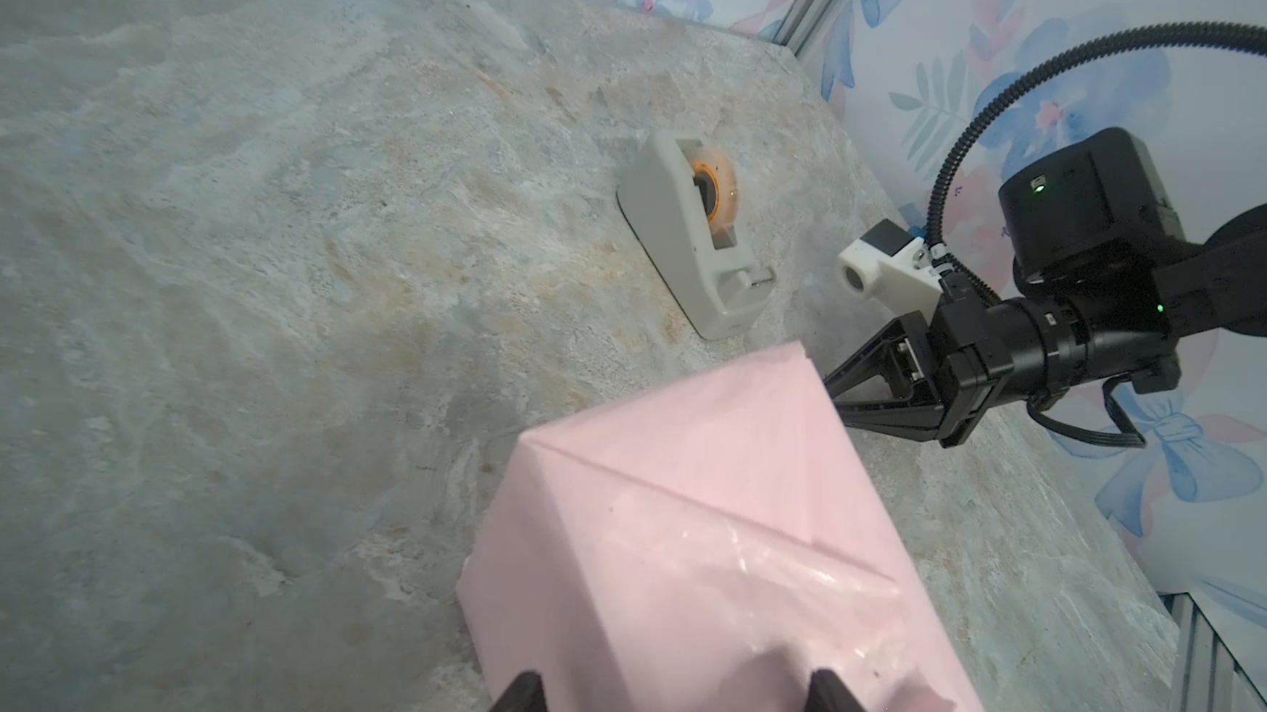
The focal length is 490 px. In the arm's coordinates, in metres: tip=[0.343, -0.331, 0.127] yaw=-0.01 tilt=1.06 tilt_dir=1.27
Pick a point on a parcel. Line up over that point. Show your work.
Parcel: at (712, 573)
Where the gripper would land: (682, 687)
Error right in the image: about -0.001 m
Error up in the image: about 0.017 m
Image right, in the arm's axes = (cos(yaw), sin(yaw)) = (cos(-0.01), sin(-0.01)) = (1.000, -0.010)
Image up, in the arm's axes = (-sin(yaw), cos(yaw)) = (0.010, 1.000)
Move = error right * image right + error up * image up = -0.001 * (1.000, -0.010) + 0.017 * (0.010, 1.000) = (-0.001, 0.017) m
Target = tip + move = (0.343, -0.331) + (-0.001, 0.017) = (0.342, -0.314) m
Distance to move = sqrt((-0.001)^2 + 0.017^2) = 0.017 m
Lined up before the move (within 0.02 m)? 0.017 < 0.02, so yes
